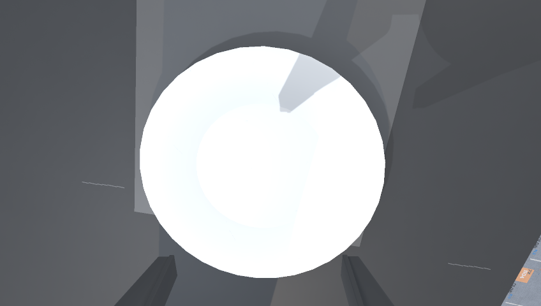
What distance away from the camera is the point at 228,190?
0.262 meters

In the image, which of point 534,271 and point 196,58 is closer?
point 196,58

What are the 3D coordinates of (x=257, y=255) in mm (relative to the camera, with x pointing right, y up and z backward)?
(-12, -93, -269)

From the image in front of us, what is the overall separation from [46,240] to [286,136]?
261 millimetres

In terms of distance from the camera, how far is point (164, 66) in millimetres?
238

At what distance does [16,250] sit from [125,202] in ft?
0.442

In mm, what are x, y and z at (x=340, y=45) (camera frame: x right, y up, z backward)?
(54, 82, -226)

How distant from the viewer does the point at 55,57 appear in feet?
0.796

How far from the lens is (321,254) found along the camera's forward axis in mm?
260

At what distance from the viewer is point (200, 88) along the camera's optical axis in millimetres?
227

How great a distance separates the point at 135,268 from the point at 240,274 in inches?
4.46

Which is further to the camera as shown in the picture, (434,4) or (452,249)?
(452,249)

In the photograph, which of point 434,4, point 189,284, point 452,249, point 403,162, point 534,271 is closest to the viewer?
point 434,4

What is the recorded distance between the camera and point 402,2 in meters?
0.216

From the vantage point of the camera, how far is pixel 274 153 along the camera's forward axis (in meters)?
0.250

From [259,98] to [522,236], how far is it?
265 mm

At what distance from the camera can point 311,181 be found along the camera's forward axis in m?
0.255
